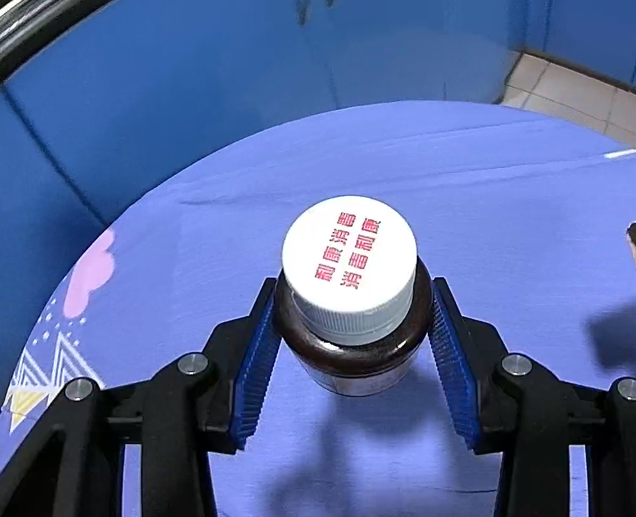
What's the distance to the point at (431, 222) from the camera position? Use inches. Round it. ~10 inches.
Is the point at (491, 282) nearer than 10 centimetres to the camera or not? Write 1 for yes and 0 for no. 0
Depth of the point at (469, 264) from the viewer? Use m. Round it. ~0.22 metres.
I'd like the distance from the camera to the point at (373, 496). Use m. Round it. ~0.17 metres.
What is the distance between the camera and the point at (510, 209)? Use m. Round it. ~0.23 metres.
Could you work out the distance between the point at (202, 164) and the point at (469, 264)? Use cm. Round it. ~23 centimetres.
